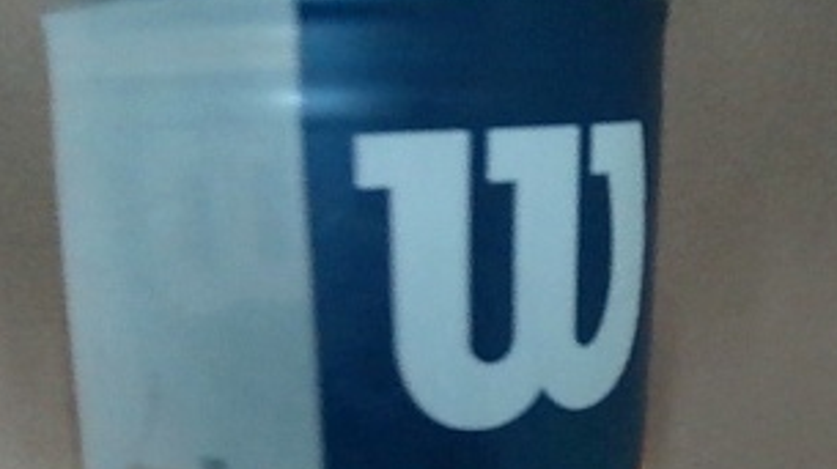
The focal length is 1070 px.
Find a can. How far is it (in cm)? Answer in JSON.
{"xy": [355, 138], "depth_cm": 9.9}
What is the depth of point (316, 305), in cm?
10.3
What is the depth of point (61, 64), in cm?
11.2
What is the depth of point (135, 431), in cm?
11.5
